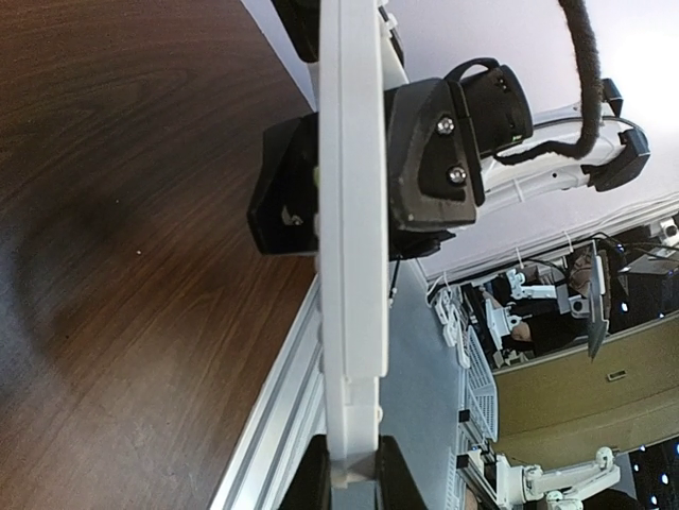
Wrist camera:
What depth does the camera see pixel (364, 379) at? 7.5 cm
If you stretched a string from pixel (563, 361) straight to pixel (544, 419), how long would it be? 52.3 cm
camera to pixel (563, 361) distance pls 255.0 cm
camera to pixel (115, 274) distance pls 20.9 cm
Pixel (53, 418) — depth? 14.2 cm
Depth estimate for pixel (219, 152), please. 34.0 cm
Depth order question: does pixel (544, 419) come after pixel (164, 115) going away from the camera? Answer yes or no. Yes
